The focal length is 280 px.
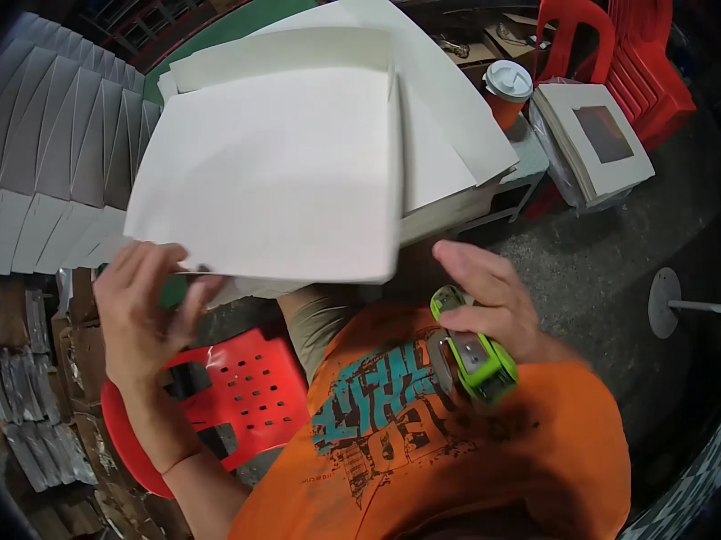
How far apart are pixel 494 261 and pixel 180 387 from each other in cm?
144.1

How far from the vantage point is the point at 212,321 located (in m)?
1.232

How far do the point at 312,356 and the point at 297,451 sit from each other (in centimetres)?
33.4

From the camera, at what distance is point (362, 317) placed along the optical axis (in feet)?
1.730

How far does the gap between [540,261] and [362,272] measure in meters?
1.104

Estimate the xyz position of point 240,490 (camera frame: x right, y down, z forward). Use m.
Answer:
(-0.158, 0.290, 0.249)

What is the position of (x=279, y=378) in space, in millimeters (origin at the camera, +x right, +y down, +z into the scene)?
(-238, 319, 743)

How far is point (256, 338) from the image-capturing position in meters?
0.757

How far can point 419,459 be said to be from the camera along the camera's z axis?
192 mm

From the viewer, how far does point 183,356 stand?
28.42 inches

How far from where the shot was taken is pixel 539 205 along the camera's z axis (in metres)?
0.982

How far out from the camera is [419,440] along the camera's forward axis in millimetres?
216

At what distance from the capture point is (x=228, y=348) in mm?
778

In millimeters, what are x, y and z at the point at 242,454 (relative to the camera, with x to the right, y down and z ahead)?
(-380, 597, 689)

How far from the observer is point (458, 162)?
9.07 inches

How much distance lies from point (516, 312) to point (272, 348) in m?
0.701

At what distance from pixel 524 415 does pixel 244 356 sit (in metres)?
0.775
